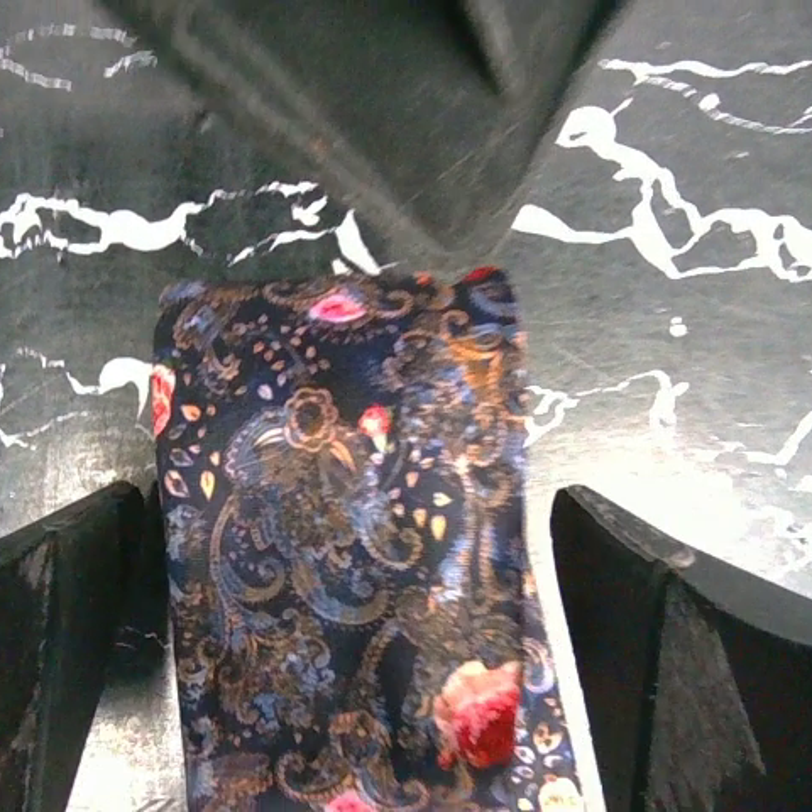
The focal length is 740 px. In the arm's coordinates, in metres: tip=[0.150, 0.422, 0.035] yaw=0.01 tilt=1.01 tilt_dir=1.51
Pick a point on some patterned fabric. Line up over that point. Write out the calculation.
Patterned fabric: at (367, 675)
Spot straight below the gripper: (343, 500)
Gap right in the image ≈ 0.002 m
Gap up in the image ≈ -0.029 m
Image right, in the arm's axes = (cos(yaw), sin(yaw)) = (cos(0.01), sin(0.01)) = (1.000, 0.010)
Image up, in the arm's axes = (-sin(yaw), cos(yaw)) = (-0.010, 1.000)
Move = gap right · image right + gap up · image up = 0.002 · (1.000, 0.010) + (-0.029) · (-0.010, 1.000) = (0.002, -0.029) m
New position = tip + move = (0.150, 0.422) + (0.002, -0.029) = (0.152, 0.393) m
Length of the move = √(0.002² + (-0.029)²) = 0.029 m
Lined up before moving (within 0.02 m)? 0.029 ≥ 0.02, so no
